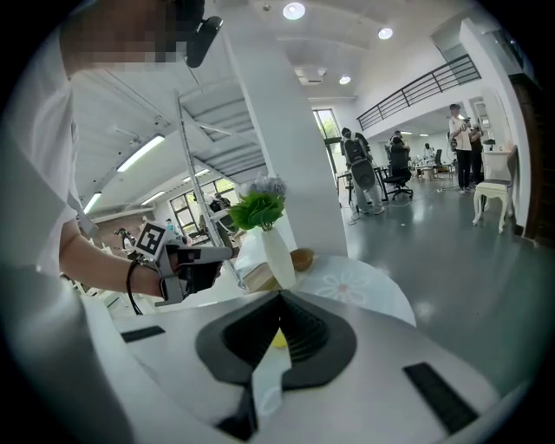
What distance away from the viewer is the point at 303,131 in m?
0.474

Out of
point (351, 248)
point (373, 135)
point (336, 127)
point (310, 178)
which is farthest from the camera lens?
point (336, 127)

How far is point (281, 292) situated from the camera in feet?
0.318

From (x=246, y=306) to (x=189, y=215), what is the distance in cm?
578.9

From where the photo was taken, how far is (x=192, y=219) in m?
4.666

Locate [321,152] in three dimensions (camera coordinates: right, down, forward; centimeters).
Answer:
(17.8, -30.4, 50.0)

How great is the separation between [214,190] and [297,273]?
5562 mm

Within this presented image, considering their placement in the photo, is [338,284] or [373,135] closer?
[338,284]

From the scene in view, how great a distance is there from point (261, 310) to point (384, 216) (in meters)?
2.501

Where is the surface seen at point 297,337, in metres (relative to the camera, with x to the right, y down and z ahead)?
(0.014, 0.083, 0.077)

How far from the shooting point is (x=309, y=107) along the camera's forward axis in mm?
452

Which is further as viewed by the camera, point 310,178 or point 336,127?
point 336,127

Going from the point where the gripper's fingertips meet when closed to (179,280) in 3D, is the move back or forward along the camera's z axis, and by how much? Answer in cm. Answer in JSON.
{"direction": "forward", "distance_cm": 9.2}

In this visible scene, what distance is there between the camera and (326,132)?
4.990 metres

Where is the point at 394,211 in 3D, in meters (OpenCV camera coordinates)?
(2.044, -0.226, 1.886)

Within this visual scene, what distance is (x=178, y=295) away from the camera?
18.7 centimetres

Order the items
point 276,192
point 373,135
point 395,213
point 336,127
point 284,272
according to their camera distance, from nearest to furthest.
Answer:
1. point 276,192
2. point 284,272
3. point 395,213
4. point 373,135
5. point 336,127

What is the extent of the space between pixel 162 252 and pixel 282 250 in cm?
28.9

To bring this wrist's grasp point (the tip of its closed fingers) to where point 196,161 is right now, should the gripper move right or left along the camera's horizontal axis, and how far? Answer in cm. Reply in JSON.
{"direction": "left", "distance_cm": 56.8}

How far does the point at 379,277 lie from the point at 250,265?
776 millimetres

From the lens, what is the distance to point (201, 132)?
99.4 centimetres

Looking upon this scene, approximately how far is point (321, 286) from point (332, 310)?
35.0 centimetres

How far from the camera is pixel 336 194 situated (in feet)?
1.797

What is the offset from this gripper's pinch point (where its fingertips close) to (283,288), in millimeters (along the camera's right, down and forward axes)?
(20, 166, 312)

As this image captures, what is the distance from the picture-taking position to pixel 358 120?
431.6 centimetres

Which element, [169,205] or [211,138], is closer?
[211,138]

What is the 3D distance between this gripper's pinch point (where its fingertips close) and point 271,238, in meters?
0.260
